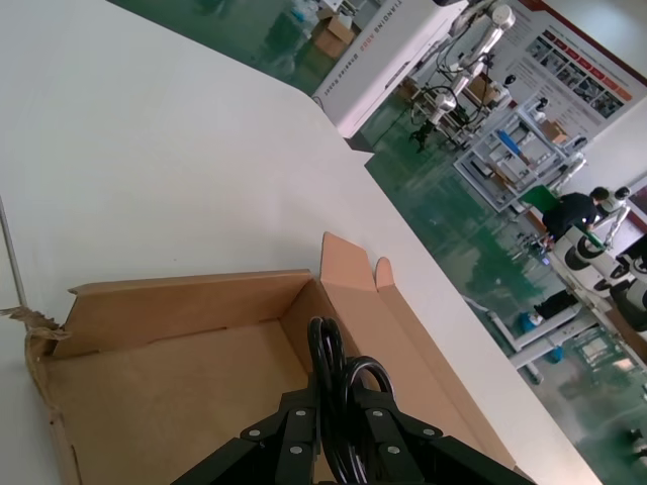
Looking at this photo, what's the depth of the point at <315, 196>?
Approximately 0.55 m
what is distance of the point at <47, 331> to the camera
Approximately 0.17 m
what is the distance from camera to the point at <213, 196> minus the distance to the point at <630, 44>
Approximately -4.67 m
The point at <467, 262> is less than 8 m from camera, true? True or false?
True
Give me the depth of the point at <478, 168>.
Approximately 5.61 m
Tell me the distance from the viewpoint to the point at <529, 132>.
Approximately 5.32 m
